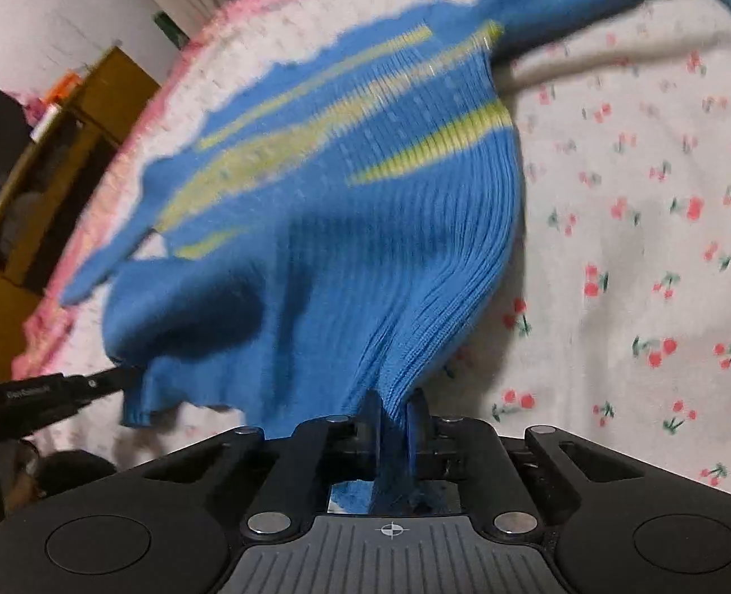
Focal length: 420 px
From this vantage point, how far off is the point at [231, 496] (cm)?
6.8 cm.

depth of the point at [76, 318]
Measure in cm.
50.5 cm.

I wonder if the point at [339, 146] is further away from the camera than the point at [551, 316]. True or false?
True.

